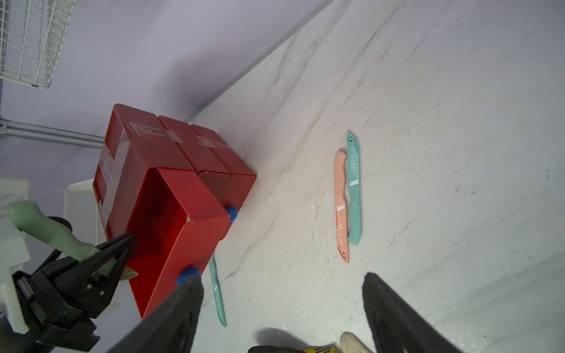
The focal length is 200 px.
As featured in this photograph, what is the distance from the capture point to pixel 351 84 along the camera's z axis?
34.3 centimetres

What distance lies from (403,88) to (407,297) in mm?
280

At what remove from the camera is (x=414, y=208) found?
27.9 cm

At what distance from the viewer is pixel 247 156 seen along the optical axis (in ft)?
1.558

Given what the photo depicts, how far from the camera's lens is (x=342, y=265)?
330mm

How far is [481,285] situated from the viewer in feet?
0.769

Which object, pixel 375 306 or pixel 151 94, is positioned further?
pixel 151 94

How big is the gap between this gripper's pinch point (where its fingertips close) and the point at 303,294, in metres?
0.318

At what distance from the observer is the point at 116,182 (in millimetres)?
337

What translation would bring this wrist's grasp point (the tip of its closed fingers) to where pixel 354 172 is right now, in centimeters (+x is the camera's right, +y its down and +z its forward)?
(12.3, -5.1, 22.9)

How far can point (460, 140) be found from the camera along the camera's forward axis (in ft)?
0.838

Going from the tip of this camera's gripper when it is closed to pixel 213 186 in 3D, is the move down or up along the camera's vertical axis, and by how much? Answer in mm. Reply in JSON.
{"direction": "up", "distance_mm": 27}

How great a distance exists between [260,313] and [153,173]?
33.8 cm

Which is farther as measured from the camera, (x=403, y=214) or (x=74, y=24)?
(x=74, y=24)

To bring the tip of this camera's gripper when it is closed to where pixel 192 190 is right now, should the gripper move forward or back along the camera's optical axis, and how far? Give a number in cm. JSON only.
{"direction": "forward", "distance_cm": 18.6}

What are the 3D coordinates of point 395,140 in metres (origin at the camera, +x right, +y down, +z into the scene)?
(0.176, -0.045, 0.298)

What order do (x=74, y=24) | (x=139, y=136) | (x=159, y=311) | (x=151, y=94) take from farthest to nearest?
(x=151, y=94) → (x=74, y=24) → (x=139, y=136) → (x=159, y=311)

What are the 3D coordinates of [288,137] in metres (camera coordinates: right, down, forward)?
(0.020, -0.067, 0.411)

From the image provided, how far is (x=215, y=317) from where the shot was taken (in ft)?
1.647

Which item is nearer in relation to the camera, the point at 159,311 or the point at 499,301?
the point at 159,311

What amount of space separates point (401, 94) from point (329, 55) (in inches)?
5.84

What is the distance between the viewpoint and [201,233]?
0.251 m

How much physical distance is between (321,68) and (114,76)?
1.585ft

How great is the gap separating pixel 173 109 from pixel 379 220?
0.628 m

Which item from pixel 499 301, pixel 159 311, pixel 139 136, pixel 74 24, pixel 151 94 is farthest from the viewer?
pixel 151 94

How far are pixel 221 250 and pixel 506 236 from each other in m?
0.509

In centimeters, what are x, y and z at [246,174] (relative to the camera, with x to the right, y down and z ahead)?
(-6.8, 0.4, 42.1)
